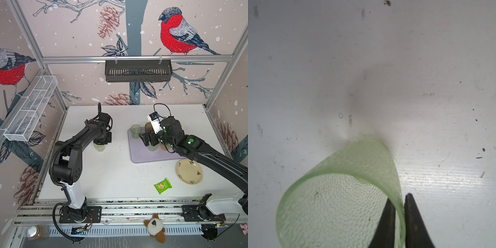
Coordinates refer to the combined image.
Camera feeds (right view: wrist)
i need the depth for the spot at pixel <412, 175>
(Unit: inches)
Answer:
6.0
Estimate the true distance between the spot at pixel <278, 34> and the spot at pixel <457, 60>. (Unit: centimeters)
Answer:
17.0
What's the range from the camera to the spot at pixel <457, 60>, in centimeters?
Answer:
11.8
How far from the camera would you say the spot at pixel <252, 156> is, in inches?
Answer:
7.3
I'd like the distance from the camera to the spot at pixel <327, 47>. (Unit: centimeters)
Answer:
14.2
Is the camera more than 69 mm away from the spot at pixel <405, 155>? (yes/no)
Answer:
yes
